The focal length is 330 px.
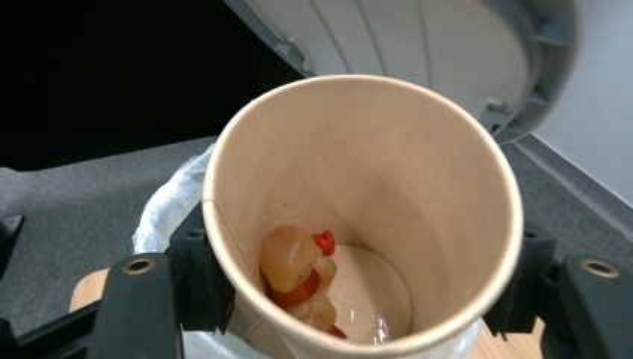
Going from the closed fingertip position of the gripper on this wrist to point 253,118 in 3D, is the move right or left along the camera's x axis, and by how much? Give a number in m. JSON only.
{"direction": "left", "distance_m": 0.026}

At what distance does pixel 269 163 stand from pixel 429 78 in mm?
130

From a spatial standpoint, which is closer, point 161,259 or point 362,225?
point 161,259

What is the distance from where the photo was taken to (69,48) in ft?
3.10

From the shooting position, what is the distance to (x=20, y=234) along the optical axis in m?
1.25

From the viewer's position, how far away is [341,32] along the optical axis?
0.20 metres

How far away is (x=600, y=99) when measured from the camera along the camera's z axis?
1.23 m

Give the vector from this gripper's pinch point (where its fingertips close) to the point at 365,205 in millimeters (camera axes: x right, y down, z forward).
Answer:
(14, 4, 39)

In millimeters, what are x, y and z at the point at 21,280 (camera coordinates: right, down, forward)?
(-1014, 346, 1113)

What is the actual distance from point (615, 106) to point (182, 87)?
5.171 feet

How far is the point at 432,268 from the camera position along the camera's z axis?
0.12 m

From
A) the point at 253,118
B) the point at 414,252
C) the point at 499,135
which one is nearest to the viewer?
the point at 253,118

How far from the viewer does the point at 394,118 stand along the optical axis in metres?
0.10

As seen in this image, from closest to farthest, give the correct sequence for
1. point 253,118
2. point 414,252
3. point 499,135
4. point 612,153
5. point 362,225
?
1. point 253,118
2. point 414,252
3. point 362,225
4. point 499,135
5. point 612,153

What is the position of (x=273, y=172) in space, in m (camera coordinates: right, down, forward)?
(-0.014, -0.003, 0.115)

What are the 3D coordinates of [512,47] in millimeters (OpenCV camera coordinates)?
(74, -50, 121)

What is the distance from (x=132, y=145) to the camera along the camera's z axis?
1.24 meters

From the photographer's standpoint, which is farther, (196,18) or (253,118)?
(196,18)

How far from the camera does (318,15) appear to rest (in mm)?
194

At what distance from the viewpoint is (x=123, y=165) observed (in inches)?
60.17

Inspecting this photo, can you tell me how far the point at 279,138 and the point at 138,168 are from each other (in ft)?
5.33

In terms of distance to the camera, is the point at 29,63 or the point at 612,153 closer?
the point at 29,63

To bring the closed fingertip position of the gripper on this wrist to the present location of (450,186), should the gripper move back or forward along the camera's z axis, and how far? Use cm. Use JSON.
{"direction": "back", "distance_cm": 1.7}

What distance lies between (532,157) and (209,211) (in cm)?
182.3

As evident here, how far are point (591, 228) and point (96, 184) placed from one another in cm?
206.9

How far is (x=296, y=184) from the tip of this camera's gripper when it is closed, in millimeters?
28

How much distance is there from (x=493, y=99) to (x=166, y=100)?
1187 millimetres
